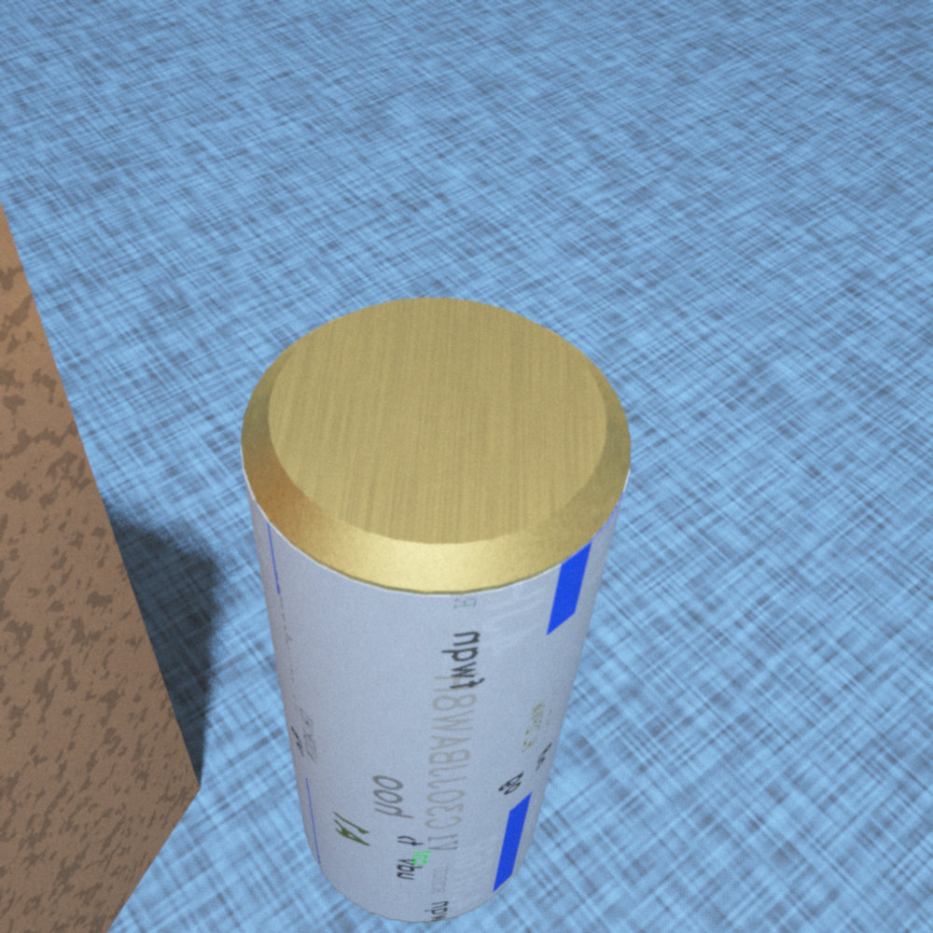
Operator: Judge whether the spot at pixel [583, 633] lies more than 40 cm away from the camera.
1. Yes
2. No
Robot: 2
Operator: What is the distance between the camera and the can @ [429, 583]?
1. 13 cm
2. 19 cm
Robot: 1
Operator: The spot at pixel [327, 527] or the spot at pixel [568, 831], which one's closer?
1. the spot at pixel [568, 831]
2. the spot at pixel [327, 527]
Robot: 2
